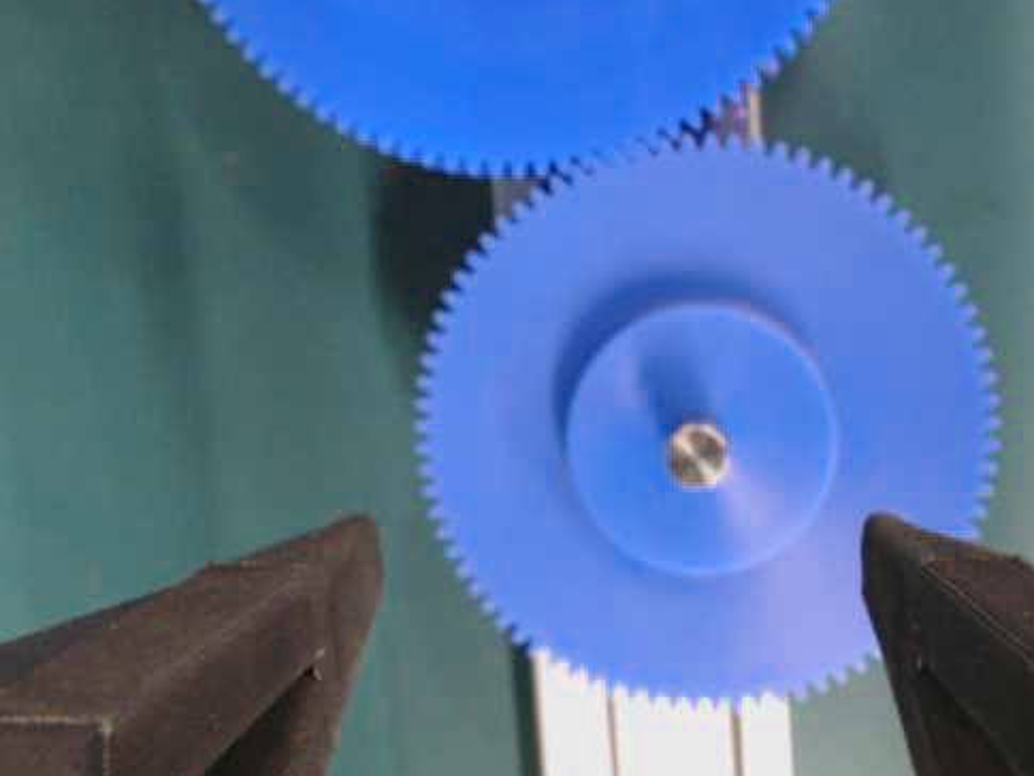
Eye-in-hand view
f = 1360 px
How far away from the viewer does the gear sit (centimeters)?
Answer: 27.8 cm
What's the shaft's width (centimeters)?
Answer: 1.2 cm
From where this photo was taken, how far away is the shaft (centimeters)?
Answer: 25.6 cm
